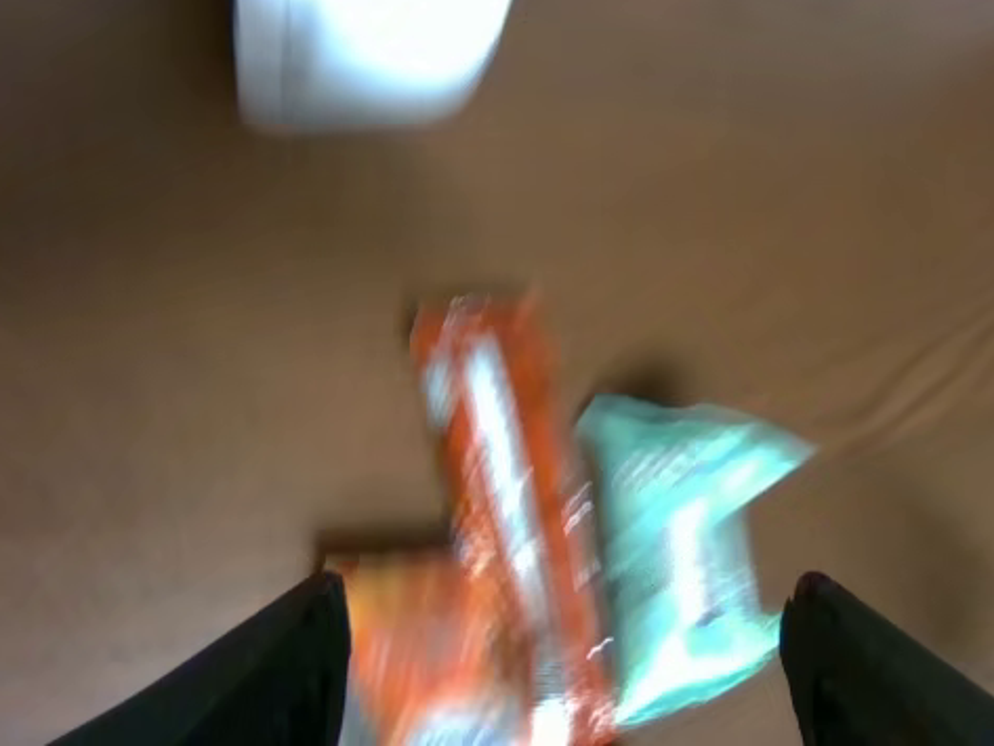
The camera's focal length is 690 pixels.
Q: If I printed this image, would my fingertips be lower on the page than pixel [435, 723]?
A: No
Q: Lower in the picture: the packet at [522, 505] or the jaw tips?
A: The jaw tips
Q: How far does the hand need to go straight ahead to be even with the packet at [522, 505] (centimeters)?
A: 13.1 cm
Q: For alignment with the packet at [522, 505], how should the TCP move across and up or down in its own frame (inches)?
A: Left 0.6 in, then down 3.2 in
